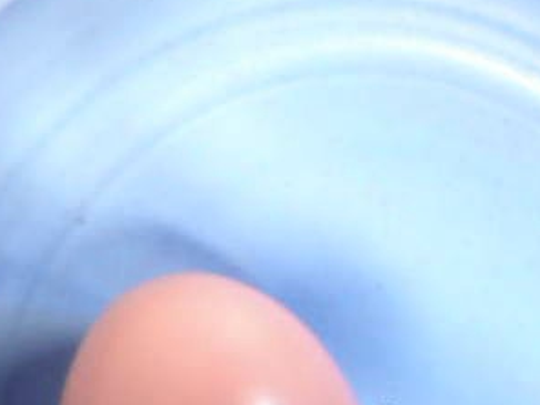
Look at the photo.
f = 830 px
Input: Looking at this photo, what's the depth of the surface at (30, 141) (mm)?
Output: about 130 mm
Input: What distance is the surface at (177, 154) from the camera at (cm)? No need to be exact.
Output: about 15 cm
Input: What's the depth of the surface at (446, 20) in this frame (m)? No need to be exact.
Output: about 0.15 m
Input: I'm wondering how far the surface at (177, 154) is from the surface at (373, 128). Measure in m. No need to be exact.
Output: about 0.04 m
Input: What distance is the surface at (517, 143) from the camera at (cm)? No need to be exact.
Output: about 16 cm
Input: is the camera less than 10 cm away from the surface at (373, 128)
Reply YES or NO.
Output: NO
